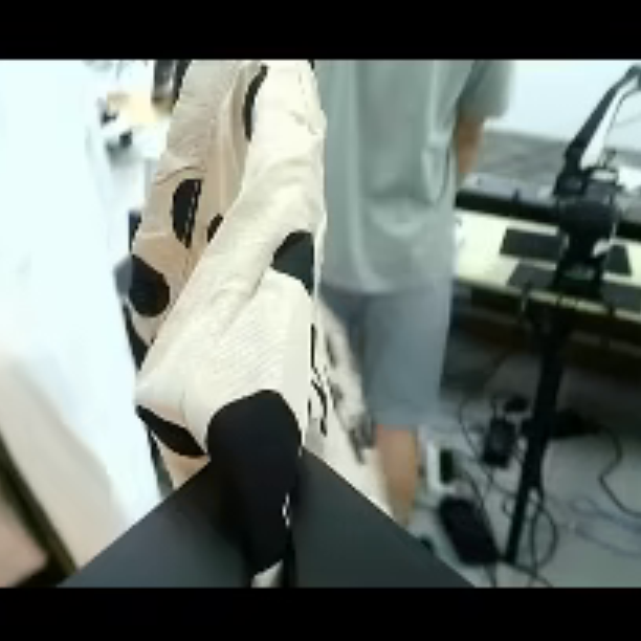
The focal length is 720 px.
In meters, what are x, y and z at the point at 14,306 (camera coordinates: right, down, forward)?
(-0.224, -0.011, 0.514)

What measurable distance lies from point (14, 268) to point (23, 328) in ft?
0.154

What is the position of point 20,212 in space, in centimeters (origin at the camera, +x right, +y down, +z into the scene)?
(-22.4, -8.2, 53.1)

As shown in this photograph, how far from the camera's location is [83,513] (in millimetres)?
504

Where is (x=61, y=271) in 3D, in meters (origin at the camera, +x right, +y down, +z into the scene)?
(-0.196, -0.037, 0.535)

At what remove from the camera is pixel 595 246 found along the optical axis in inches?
54.75

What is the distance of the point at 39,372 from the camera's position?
0.505 meters

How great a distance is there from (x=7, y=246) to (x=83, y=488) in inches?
7.38

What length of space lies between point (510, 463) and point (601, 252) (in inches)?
39.61

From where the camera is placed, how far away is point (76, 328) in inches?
20.41

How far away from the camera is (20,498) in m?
0.513

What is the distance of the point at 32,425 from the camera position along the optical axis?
0.502 meters

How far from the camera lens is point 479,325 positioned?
2.822 metres

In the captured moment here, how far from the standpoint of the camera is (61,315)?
1.704 ft

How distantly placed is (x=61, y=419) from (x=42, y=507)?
6.9cm

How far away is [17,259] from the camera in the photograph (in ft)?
1.718
